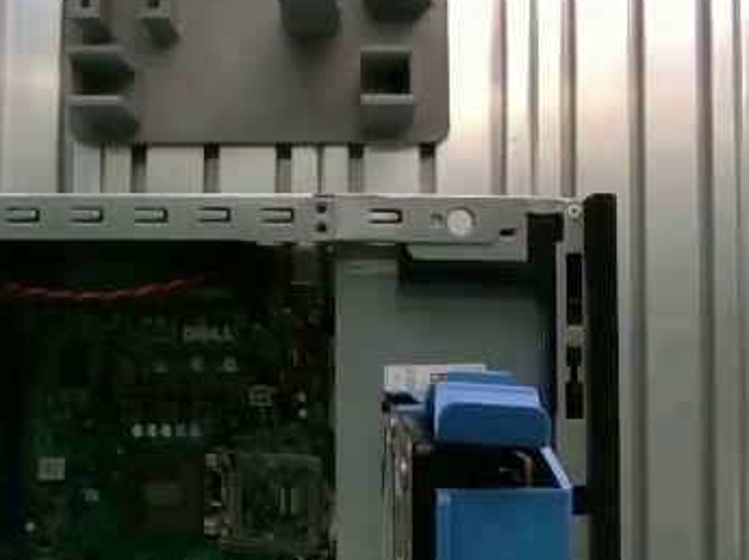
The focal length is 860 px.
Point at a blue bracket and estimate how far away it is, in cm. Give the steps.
Pixel: (502, 537)
Edges: (435, 521), (569, 518)
Apparent span = √((569 − 435)² + (521 − 518)²) = 134 px
True span ≈ 2.0 cm
Distance = focal length × true span ÷ apparent span = 860 × 2.0 ÷ 134 = 12.8 cm
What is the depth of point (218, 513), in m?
0.444
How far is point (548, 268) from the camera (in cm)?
31.4
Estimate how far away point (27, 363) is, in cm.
44.5
